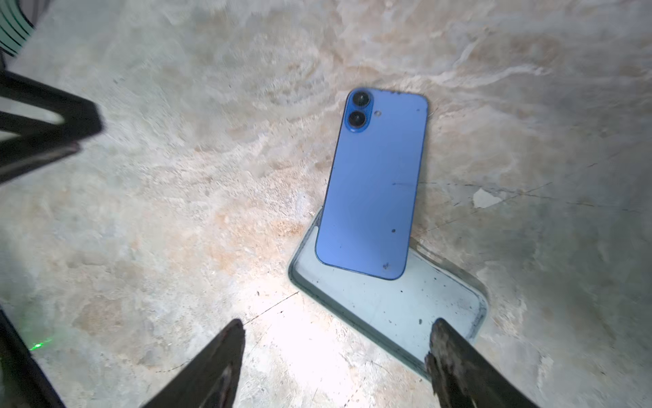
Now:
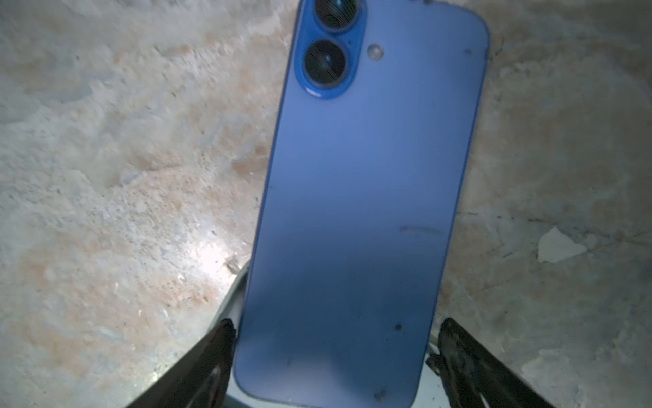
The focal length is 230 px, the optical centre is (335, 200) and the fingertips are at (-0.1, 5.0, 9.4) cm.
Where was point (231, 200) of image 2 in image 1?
[313, 181]
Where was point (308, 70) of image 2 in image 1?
[350, 122]
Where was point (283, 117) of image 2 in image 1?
[339, 142]
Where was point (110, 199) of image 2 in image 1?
[259, 183]
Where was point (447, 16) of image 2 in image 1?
[408, 97]
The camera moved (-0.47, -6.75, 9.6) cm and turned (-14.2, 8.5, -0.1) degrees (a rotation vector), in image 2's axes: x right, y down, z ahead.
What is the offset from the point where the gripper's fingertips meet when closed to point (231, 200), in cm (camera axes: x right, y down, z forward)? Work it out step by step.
Same point in image 1: (313, 181)
Lens distortion: small
With the camera's turn undone = (313, 181) rotated by (14.2, -8.5, 0.1) degrees = (276, 120)
Disparity in y = 120 - 200 = -80 px
Pixels from centre = 120 - 200 = -80 px
Depth = (focal length × move down - pixels from centre × move ahead) / disparity = (230 × (-6.75) - (-80) × 9.6) / (-80) = (-1552.5 - (-768)) / (-80) = -784.5 / (-80) = 9.8 cm
Right of the camera = (x - centre x) × depth / focal length = (231 - 335) × 9.8 / 230 = -4.4 cm
Down from the camera = (y - centre y) × depth / focal length = (200 - 200) × 9.8 / 230 = 0.0 cm
Offset = (right, down, depth) - fingertips = (-4.4, 0.0, 9.8) - (-0.1, 5.0, 9.4) = (-4.3, -5.0, 0.4) cm
Between the fingers? no
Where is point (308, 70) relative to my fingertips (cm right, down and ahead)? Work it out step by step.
Same point in image 1: (350, 122)
Lens distortion: small, but non-square pixels can throw off triangulation
Depth by eye ≈ 7.9 cm
Right of the camera ≈ -0.9 cm
Down from the camera ≈ -4.2 cm
Offset = (right, down, depth) - fingertips = (-0.9, -4.2, 7.9) - (-0.1, 5.0, 9.4) = (-0.8, -9.2, -1.5) cm
Between the fingers? no
